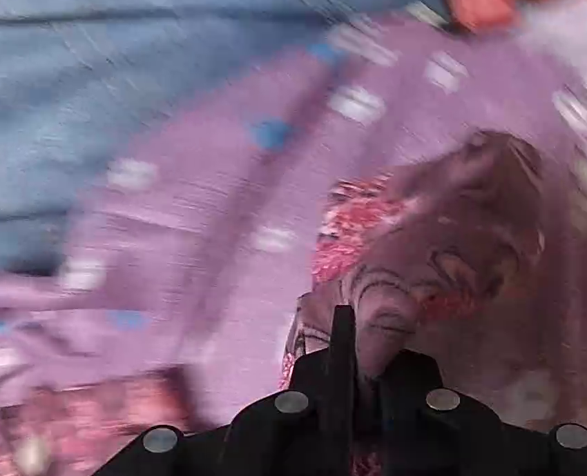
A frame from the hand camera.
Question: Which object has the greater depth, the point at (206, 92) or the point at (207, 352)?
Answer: point at (206, 92)

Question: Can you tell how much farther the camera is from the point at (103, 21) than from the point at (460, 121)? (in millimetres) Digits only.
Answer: 37

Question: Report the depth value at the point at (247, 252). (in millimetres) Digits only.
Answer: 255

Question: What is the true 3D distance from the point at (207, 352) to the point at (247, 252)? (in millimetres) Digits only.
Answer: 65

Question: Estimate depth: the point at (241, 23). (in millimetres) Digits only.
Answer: 276

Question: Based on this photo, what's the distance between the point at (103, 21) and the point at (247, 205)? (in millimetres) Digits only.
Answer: 174

